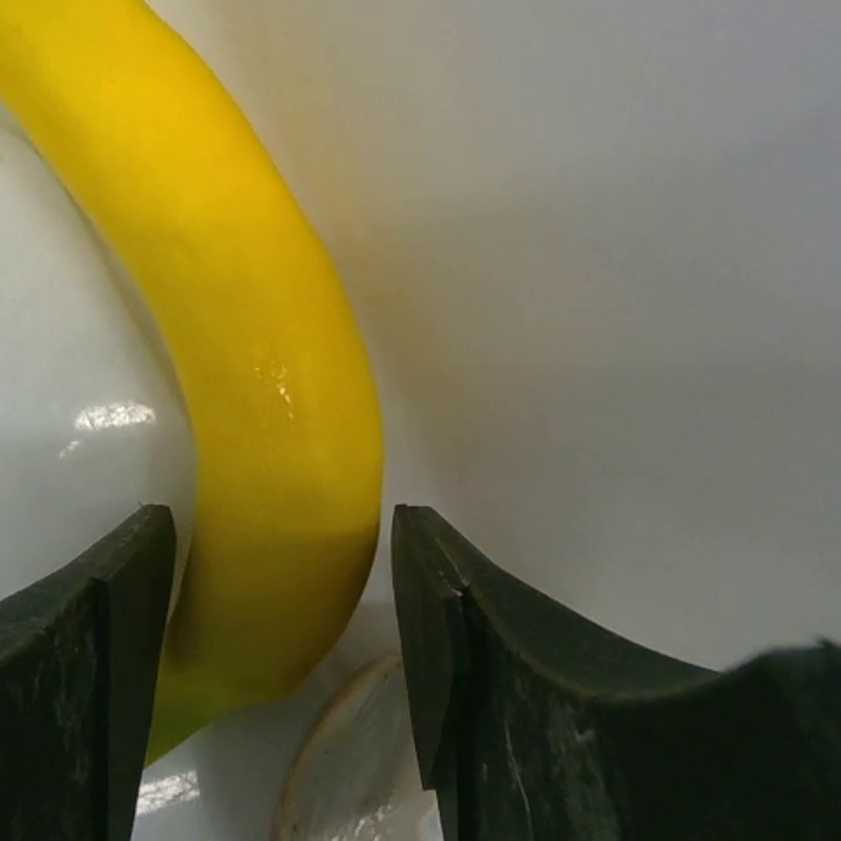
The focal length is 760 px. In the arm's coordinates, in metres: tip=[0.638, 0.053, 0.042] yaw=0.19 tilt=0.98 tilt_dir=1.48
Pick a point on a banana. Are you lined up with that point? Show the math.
Banana: pixel (254, 316)
Where the gripper would land if it went straight down: (282, 519)
Gap right in the picture: about -0.014 m
Gap up in the picture: about 0.035 m
Picture right, in the arm's axes = (cos(yaw), sin(yaw)) = (cos(0.19), sin(0.19)) = (0.982, 0.189)
Picture up, in the arm's axes = (-sin(yaw), cos(yaw)) = (-0.189, 0.982)
Move = gap right * picture right + gap up * picture up = -0.014 * (0.982, 0.189) + 0.035 * (-0.189, 0.982) = (-0.020, 0.032) m
New position = tip + move = (0.638, 0.053) + (-0.020, 0.032) = (0.618, 0.085) m
Length of the move = sqrt((-0.020)^2 + 0.032^2) = 0.038 m
Lined up (within 0.02 m)? 0.038 >= 0.02, so no
